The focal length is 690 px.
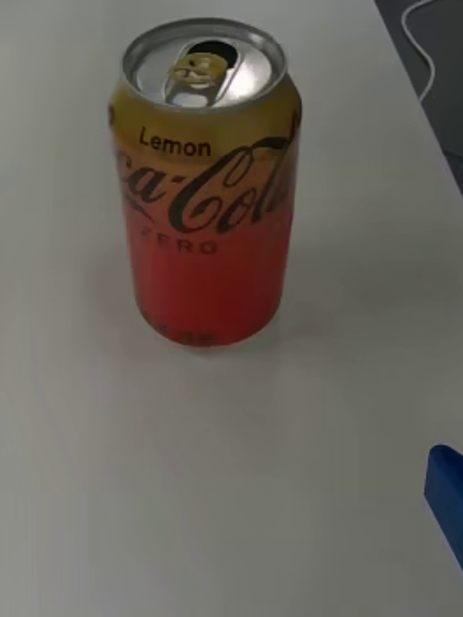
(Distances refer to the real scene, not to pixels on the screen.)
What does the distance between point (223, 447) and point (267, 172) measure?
0.108m

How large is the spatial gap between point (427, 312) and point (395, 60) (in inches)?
7.97

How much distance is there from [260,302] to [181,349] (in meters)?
0.041

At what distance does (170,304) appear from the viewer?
27.4 centimetres

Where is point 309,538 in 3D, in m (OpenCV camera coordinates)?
(0.027, 0.080, 0.248)

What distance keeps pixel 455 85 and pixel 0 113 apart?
5.117 ft

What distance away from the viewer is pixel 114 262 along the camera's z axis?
328mm

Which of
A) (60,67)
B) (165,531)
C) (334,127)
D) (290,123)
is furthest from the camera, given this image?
(60,67)

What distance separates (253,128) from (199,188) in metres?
0.026

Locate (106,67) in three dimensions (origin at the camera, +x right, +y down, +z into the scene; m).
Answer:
(-0.081, -0.156, 0.431)

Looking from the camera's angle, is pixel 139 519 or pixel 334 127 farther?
pixel 334 127

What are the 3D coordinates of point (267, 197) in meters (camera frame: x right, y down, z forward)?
(0.012, -0.038, 0.236)

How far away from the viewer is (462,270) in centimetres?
32.6

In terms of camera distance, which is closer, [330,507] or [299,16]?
[330,507]

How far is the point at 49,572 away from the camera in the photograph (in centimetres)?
23.9

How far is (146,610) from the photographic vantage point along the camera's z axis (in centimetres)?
23.2

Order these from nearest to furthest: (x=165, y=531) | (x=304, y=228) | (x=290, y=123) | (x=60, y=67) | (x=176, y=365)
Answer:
1. (x=290, y=123)
2. (x=165, y=531)
3. (x=176, y=365)
4. (x=304, y=228)
5. (x=60, y=67)

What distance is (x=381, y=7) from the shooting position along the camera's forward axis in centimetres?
195.4

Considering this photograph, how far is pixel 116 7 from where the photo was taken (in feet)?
1.572

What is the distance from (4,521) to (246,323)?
0.120 m

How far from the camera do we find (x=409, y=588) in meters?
0.238

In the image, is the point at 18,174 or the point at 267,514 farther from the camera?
the point at 18,174

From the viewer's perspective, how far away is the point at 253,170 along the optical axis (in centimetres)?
22.1
